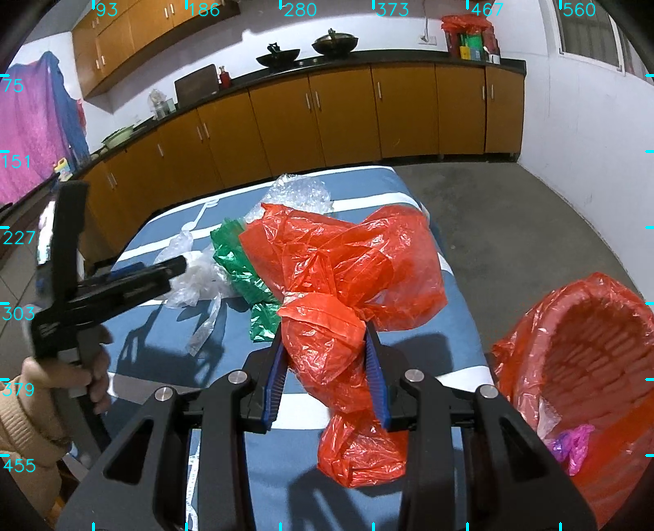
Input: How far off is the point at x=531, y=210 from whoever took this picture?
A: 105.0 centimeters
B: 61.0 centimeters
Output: A
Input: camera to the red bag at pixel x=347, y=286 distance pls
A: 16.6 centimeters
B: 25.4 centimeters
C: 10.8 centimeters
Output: C
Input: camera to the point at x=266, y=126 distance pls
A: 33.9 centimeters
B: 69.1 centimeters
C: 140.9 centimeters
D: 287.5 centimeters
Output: C
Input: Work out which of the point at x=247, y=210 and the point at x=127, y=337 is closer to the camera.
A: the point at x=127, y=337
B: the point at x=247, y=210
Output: A
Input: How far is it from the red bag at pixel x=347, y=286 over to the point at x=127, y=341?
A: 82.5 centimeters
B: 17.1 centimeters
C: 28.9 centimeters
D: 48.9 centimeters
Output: C
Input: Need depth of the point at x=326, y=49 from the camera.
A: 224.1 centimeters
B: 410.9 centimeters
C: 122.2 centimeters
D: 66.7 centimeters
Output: C
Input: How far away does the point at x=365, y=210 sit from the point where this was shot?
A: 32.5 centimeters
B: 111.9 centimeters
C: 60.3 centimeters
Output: A
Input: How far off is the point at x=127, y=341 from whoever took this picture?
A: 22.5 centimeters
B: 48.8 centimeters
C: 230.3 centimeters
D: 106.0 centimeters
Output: A
